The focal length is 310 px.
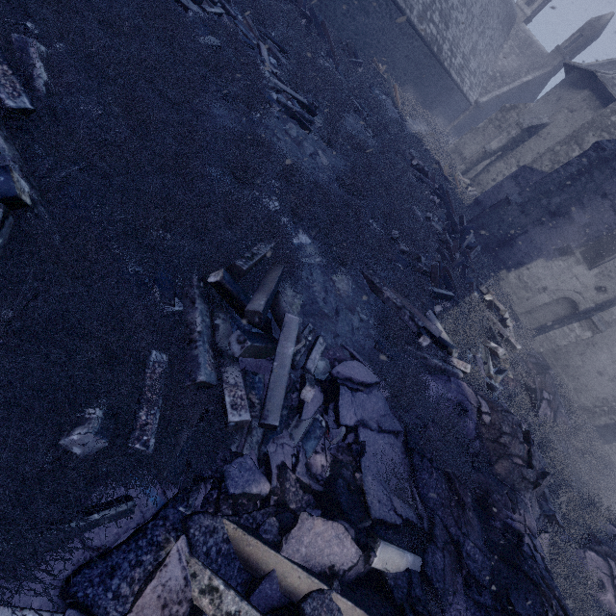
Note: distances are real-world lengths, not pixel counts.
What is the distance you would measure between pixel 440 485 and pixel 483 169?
65.7 feet

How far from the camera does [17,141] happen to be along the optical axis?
2801 mm

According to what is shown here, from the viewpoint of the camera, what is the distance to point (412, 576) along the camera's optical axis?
3010 mm

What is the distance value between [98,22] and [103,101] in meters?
2.54

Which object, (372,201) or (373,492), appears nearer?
(373,492)

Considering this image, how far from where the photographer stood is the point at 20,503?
1763mm

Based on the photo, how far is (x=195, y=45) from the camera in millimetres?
5441

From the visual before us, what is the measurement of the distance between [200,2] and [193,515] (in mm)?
9633

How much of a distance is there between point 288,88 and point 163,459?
8565 mm

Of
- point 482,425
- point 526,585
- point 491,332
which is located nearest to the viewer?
point 526,585

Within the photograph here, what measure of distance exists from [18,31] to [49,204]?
93.7 inches

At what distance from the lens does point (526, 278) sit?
1284cm

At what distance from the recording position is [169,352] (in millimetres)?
2557

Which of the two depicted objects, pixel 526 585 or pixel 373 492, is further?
pixel 526 585

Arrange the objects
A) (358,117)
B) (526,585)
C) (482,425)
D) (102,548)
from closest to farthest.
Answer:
(102,548) < (526,585) < (482,425) < (358,117)

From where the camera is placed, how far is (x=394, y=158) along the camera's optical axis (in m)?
11.5

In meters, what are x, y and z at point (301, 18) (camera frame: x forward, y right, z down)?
(10.78, -0.22, -10.12)

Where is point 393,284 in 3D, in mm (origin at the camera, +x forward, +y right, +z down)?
(6582, 1820, -504)

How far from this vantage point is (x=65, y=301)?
7.69 feet

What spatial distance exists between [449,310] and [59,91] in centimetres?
803

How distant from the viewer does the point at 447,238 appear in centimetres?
962

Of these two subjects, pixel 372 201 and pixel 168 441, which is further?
pixel 372 201

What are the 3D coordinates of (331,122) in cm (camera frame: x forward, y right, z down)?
(795, 61, -478)
